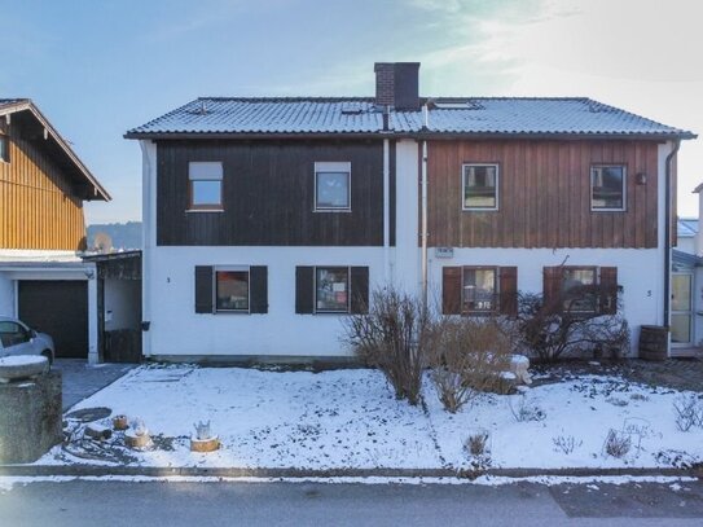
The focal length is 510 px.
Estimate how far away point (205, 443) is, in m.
6.771
